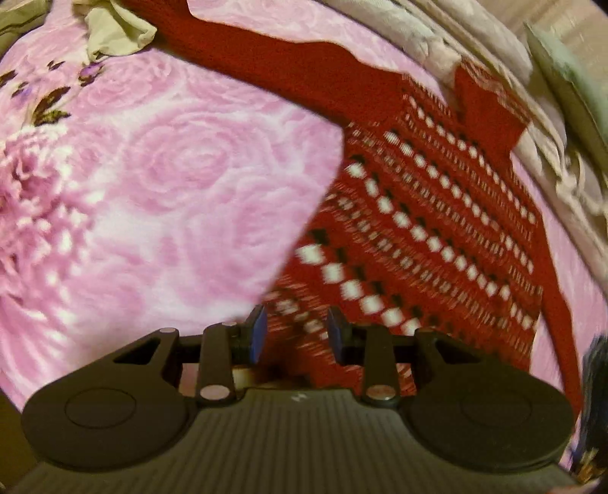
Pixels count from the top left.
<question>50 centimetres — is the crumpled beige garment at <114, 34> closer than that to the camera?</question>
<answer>yes</answer>
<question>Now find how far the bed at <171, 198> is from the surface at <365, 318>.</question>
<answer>18.6 centimetres</answer>
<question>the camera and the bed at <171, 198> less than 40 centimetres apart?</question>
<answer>yes</answer>
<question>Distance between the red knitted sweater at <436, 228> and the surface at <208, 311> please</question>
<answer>24.3 centimetres</answer>
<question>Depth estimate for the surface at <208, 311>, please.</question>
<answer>19.3 centimetres</answer>
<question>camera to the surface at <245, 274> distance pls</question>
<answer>21.2 centimetres</answer>
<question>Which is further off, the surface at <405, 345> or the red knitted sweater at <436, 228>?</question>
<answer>the red knitted sweater at <436, 228></answer>
